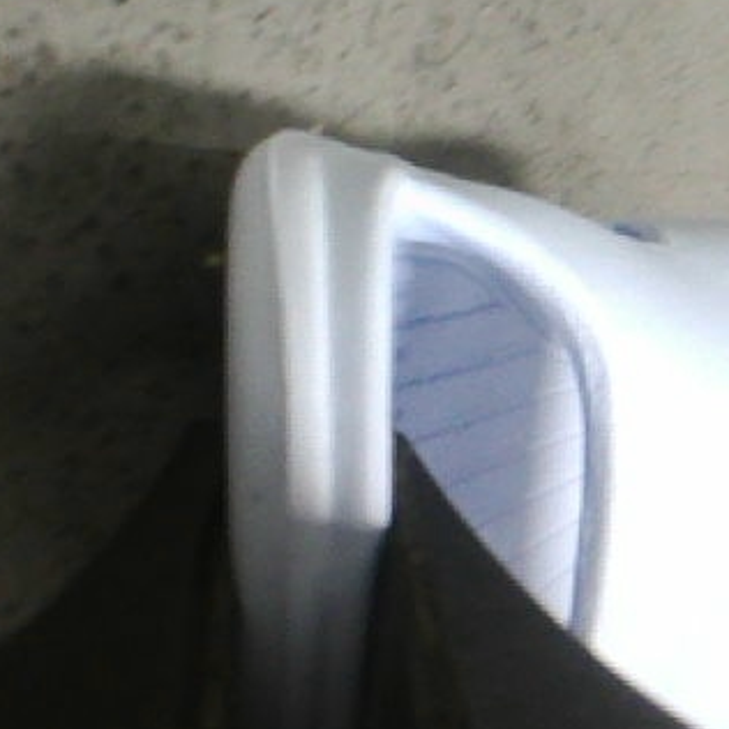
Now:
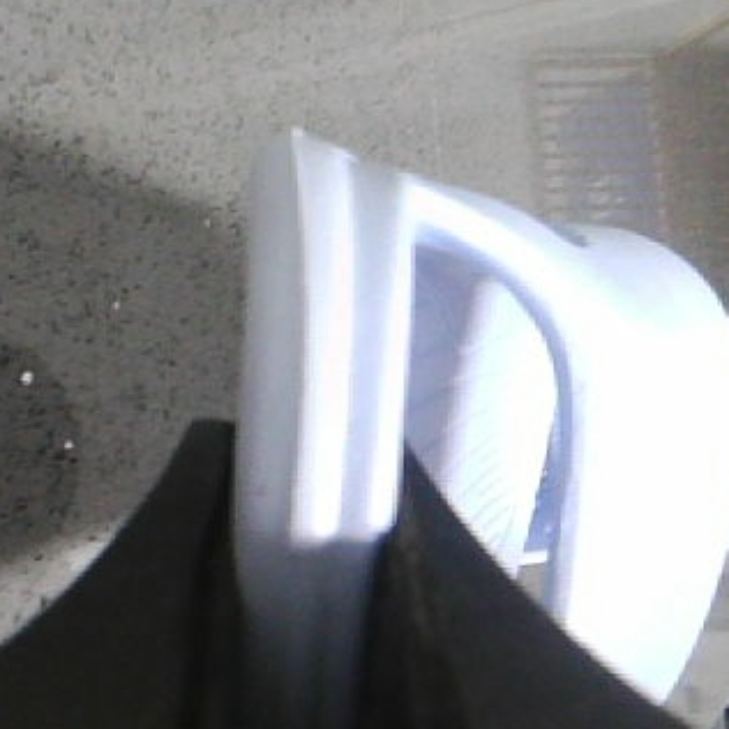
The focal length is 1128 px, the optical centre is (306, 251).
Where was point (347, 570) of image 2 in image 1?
moved
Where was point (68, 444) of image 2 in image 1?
hidden
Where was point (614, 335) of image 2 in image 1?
moved
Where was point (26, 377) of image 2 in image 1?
hidden
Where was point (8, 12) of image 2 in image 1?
out of view
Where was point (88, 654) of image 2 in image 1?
on the gripper
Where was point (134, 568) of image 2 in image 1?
on the gripper
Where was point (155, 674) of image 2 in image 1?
on the gripper
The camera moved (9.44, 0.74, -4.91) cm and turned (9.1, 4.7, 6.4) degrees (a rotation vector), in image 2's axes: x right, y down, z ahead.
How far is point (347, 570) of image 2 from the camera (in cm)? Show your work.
Match in image 1: it moved, so can't triangulate
Depth by eye ≈ 9.6 cm
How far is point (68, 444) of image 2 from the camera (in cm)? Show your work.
Match in image 1: hidden, so can't triangulate
Depth by eye ≈ 28.6 cm
